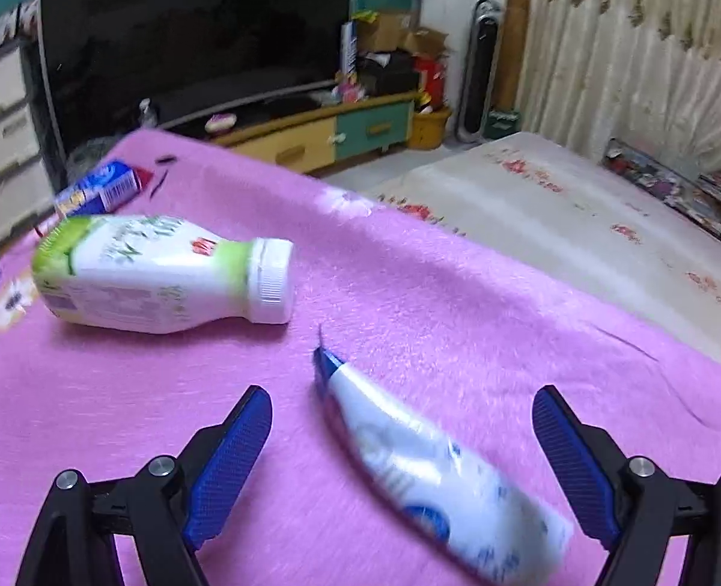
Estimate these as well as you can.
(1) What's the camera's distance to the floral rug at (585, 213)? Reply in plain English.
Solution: The distance from the camera to the floral rug at (585, 213) is 4.2 ft.
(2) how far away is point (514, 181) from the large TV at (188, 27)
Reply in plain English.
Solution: Between the large TV at (188, 27) and point (514, 181), the distance is 5.0 ft.
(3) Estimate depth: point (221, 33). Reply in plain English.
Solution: The camera is separated from point (221, 33) by 3.9 ft.
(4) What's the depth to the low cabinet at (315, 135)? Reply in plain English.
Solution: The z-distance from the camera to the low cabinet at (315, 135) is 5.0 ft.
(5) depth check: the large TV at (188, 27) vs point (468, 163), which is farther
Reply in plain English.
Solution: When the large TV at (188, 27) and point (468, 163) are compared by camera distance, the farther is point (468, 163).
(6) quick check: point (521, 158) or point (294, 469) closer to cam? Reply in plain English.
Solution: Comparing how far point (521, 158) and point (294, 469) are from the camera, the nearer is point (294, 469).
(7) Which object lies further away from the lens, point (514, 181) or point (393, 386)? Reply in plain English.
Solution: Of point (514, 181) and point (393, 386), the more distant from the viewpoint is point (514, 181).
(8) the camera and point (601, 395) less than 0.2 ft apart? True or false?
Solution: false
